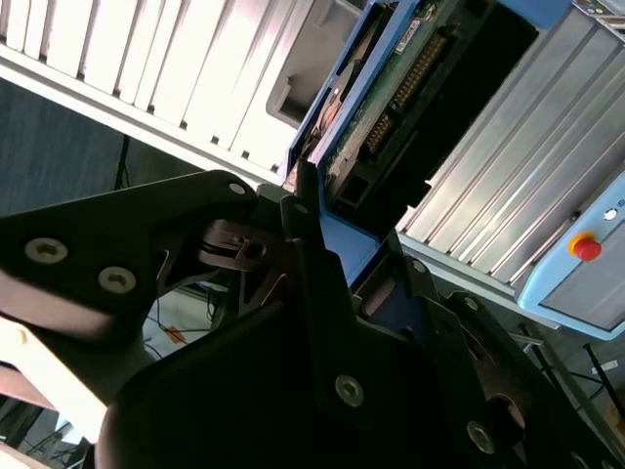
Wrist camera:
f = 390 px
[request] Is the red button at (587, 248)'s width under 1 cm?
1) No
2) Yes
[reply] 1
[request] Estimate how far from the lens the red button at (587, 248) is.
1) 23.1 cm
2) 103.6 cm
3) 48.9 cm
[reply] 3
